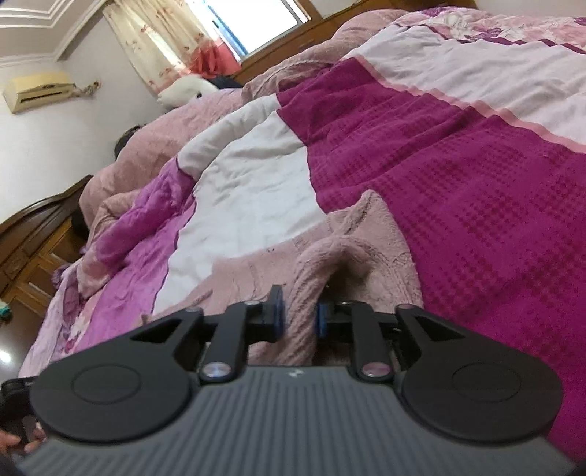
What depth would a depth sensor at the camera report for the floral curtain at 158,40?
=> I'd estimate 194.2 cm.
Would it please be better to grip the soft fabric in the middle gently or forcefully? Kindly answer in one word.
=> Gently
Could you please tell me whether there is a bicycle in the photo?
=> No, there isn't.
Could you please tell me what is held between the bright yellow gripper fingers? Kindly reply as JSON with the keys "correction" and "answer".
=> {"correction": "The gripper fingers are black, not bright yellow.", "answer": "a pinkish-beige cloth"}
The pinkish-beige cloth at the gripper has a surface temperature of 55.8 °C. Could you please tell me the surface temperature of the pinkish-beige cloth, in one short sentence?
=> The cloth's surface temperature is 55.8 °C.
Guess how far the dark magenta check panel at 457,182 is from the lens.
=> Roughly 17.2 cm.
